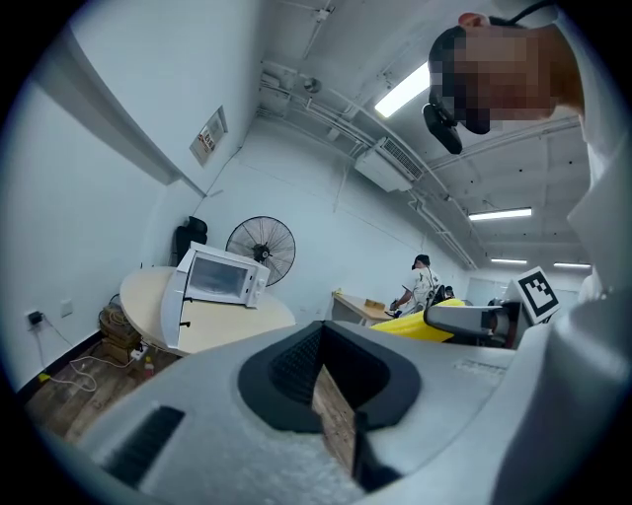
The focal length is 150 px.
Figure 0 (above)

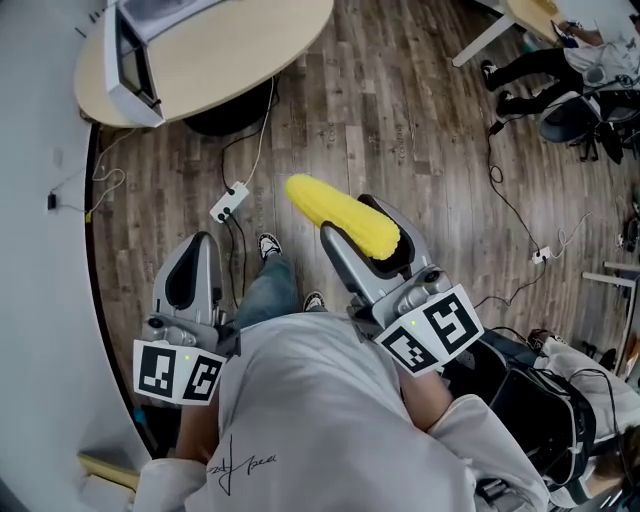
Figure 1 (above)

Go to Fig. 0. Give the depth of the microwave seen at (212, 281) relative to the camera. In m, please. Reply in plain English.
About 0.68m.

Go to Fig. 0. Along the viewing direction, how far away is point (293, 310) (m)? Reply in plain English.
Point (293, 310) sits about 2.24m away.

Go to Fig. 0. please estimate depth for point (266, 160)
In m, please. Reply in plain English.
Its depth is about 1.94m.

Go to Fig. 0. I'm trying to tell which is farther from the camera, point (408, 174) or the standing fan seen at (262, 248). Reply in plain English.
Point (408, 174) is deeper.

